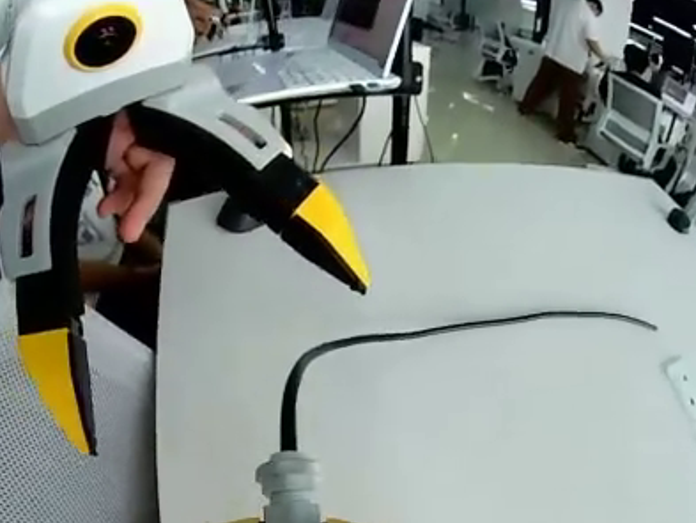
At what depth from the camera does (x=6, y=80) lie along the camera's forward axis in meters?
0.08

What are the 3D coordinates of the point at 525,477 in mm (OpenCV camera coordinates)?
(158, 167, 252)

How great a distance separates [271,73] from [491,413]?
1.862ft

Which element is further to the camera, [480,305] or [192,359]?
[480,305]

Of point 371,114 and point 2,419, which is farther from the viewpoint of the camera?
point 371,114

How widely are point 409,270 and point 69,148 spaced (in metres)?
0.36

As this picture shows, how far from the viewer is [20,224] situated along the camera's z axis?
10.4cm

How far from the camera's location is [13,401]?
0.556 ft

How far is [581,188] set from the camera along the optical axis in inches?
25.38

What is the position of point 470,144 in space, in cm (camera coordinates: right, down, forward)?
(94.2, -91.1, 267.2)

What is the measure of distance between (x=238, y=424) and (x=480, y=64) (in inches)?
192.30

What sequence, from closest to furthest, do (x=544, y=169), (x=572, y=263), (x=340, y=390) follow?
1. (x=340, y=390)
2. (x=572, y=263)
3. (x=544, y=169)

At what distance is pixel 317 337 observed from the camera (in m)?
0.35

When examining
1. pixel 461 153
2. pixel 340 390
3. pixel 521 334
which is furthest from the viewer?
pixel 461 153

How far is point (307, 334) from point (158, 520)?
0.22 meters

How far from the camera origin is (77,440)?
0.316 feet

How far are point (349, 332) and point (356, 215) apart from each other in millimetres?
193

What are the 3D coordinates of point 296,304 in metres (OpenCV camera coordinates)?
(-0.052, 0.043, 0.379)

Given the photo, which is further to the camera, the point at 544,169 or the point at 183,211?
the point at 544,169

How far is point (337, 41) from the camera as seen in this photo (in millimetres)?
655

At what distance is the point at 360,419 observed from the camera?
288 mm

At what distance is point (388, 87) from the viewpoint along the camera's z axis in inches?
19.76

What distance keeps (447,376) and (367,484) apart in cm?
12.4
